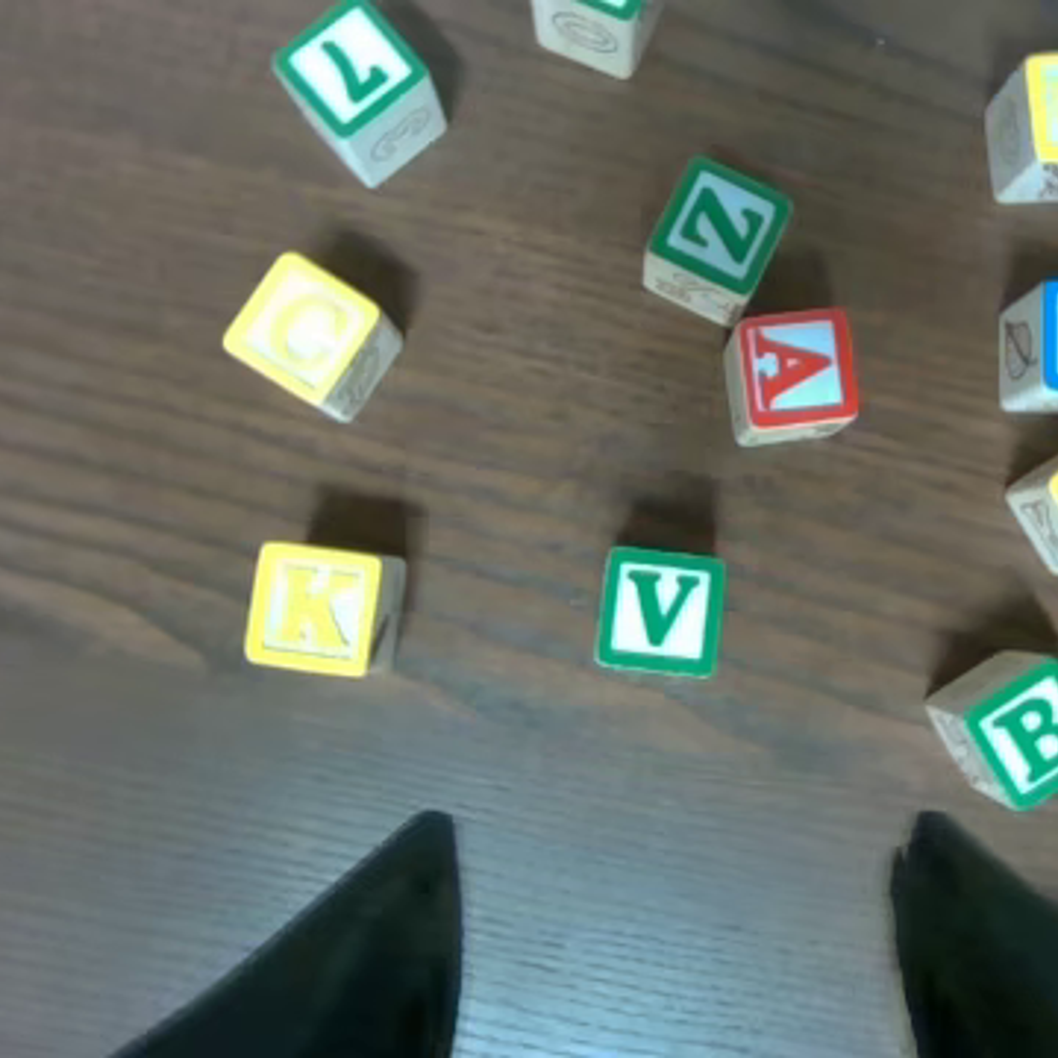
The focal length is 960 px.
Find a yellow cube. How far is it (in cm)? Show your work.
Position in the image: (307, 336)
Edge pixels: (284, 386), (349, 288)
Apparent size = √((349 - 284)² + (386 - 288)²) = 118 px
True size ≈ 3.0 cm
Distance from the camera = focal length · true size / apparent size = 960 · 3.0 / 118 = 24.4 cm
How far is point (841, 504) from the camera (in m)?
0.276
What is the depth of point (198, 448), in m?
0.265
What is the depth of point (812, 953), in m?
0.268
